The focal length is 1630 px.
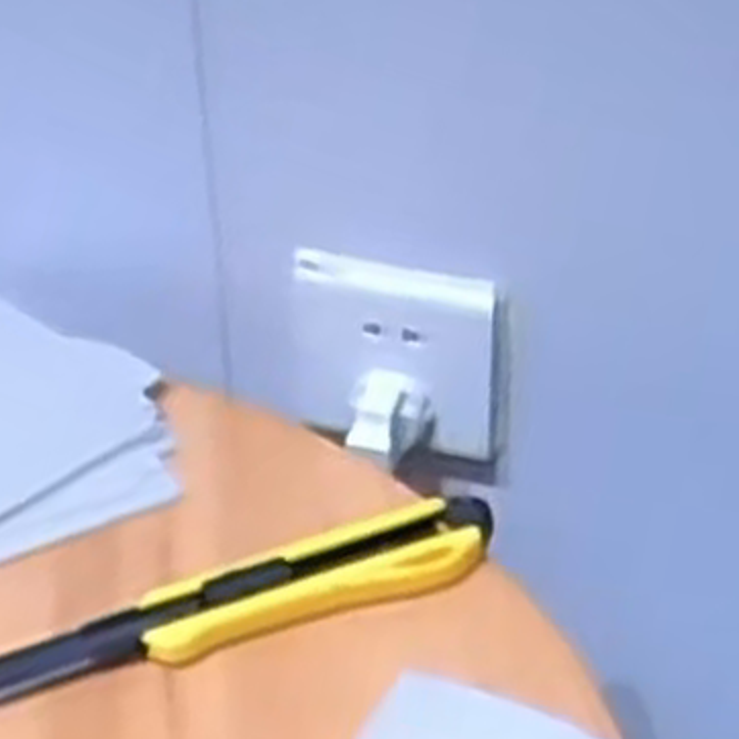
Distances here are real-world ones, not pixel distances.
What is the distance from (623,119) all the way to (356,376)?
15.5cm

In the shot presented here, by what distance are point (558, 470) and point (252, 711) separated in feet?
0.70

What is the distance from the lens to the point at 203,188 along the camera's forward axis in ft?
2.24

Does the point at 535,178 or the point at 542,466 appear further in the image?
the point at 542,466

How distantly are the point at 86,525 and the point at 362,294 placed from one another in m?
0.14

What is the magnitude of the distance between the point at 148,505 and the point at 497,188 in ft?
0.60

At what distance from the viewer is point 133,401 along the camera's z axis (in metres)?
0.67

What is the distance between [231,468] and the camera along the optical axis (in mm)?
655

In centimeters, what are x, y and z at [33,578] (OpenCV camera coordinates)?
(-12.3, 7.7, 60.2)

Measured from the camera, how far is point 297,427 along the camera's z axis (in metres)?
0.68

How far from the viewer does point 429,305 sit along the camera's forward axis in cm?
65.6

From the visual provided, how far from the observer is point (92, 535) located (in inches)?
24.33

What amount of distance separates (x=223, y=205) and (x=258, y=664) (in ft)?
0.66

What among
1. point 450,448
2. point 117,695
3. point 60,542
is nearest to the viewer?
point 117,695

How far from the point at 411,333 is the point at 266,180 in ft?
0.28

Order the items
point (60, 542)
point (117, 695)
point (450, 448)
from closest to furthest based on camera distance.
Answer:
point (117, 695) → point (60, 542) → point (450, 448)

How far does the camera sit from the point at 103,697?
0.56 metres

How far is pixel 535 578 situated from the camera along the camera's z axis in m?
0.74

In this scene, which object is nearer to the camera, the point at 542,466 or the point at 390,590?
the point at 390,590

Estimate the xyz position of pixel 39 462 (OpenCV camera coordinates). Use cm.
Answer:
(-12.9, 3.7, 64.5)

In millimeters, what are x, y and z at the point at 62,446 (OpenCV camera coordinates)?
(-121, 31, 652)

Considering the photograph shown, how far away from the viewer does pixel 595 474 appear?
71.4cm

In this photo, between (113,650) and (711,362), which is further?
(711,362)
